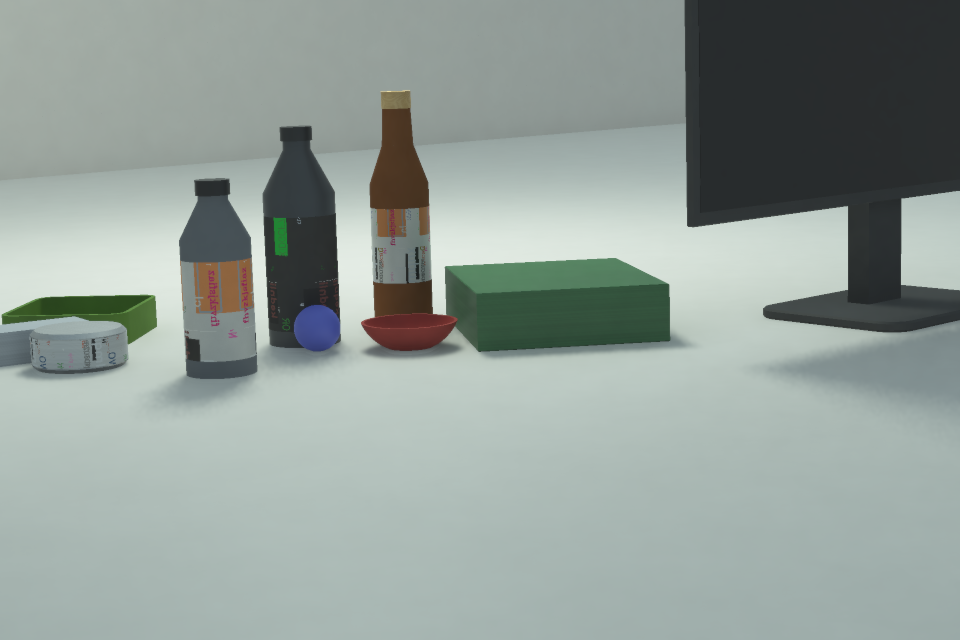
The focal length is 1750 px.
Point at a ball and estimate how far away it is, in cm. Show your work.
Position in the image: (317, 328)
Edges: (301, 311), (333, 344)
Size in pixels = √((333 - 301)² + (344 - 311)²) = 46 px
Real size ≈ 4.2 cm
Distance from the camera = focal length · real size / size in pixels = 1750 · 4.2 / 46 = 159.8 cm
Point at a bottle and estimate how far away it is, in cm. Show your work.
Position in the image: (298, 237)
Edges: (295, 126), (303, 309)
Size in pixels = √((303 - 295)² + (309 - 126)²) = 183 px
Real size ≈ 16.9 cm
Distance from the camera = focal length · real size / size in pixels = 1750 · 16.9 / 183 = 161.6 cm
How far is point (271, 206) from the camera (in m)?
1.62
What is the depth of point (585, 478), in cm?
110.8
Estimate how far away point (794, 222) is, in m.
2.61
